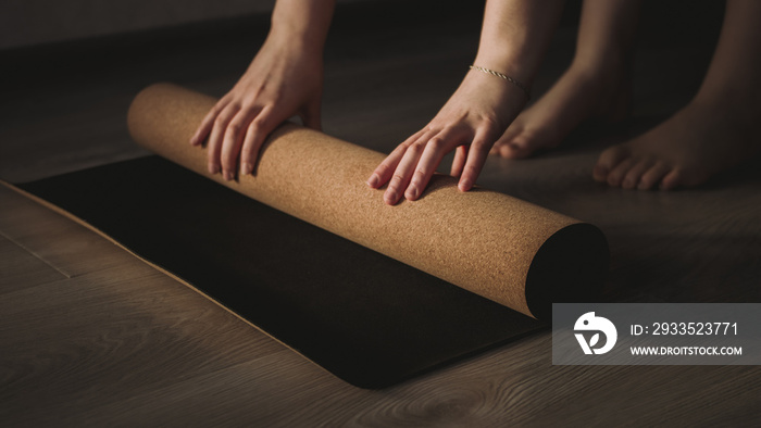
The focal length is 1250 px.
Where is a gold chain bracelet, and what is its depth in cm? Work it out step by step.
Location: (503, 77)
Edge pixels: (471, 65), (531, 96)
Size in pixels = sqrt((531 - 471)**2 + (96 - 65)**2) = 68 px
Real size ~ 7.5 cm
Distance from the camera = focal length * real size / size in pixels = 1250 * 7.5 / 68 = 137.9 cm
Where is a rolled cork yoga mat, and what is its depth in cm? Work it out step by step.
Location: (402, 230)
Edge pixels: (132, 113), (601, 282)
Size in pixels = sqrt((601 - 132)**2 + (282 - 113)**2) = 499 px
Real size ~ 50.1 cm
Distance from the camera = focal length * real size / size in pixels = 1250 * 50.1 / 499 = 125.5 cm
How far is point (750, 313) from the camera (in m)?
1.21
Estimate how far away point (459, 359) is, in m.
1.14
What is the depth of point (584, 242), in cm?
120.9
